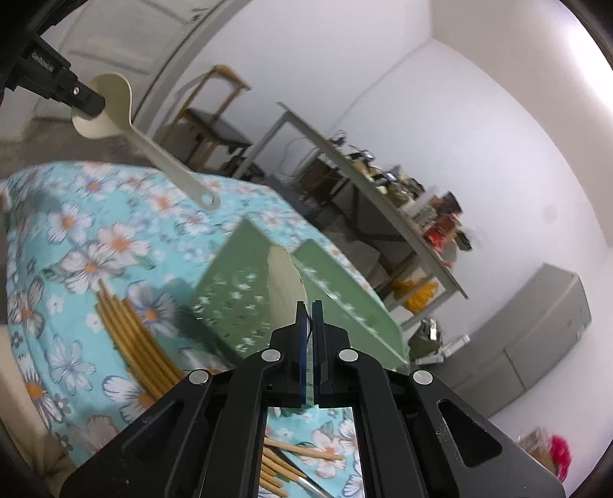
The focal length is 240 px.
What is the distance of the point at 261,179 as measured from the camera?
167.2 centimetres

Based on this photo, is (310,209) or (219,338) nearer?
(219,338)

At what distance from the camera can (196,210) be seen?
1.132ft

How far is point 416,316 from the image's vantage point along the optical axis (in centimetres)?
85.9

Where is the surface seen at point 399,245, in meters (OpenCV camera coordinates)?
(0.671, -0.049, 1.768)

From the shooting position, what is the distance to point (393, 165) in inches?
69.08

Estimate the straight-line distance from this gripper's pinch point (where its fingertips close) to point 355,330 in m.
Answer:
0.058

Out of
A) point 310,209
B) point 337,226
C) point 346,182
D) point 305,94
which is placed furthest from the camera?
point 346,182

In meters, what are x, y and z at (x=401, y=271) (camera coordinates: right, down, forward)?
(0.720, 0.161, 1.828)

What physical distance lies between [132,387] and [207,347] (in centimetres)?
9.3

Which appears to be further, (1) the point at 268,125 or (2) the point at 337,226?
(1) the point at 268,125

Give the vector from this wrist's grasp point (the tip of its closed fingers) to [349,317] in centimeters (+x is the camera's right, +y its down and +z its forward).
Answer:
(2.5, 1.2, 4.0)

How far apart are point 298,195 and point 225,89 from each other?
851mm

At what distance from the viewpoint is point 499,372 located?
1.204 metres

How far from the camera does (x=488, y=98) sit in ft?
4.985

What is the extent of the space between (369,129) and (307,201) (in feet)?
4.428

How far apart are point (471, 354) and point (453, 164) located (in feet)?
5.589

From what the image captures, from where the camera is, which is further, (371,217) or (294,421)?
(371,217)

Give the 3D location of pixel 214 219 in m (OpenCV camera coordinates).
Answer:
(-0.165, -0.055, 0.367)

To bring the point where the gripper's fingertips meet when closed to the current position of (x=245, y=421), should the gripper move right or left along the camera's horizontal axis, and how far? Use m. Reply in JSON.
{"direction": "left", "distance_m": 0.018}

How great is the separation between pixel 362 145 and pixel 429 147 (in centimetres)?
66.0

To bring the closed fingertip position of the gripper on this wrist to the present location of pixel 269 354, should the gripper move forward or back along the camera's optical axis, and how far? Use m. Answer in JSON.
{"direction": "back", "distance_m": 0.054}

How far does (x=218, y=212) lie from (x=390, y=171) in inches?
65.03

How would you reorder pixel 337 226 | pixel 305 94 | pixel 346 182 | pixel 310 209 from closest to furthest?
pixel 310 209 < pixel 337 226 < pixel 305 94 < pixel 346 182

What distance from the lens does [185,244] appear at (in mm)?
279

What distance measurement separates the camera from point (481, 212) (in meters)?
1.728

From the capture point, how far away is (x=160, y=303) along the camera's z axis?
196mm
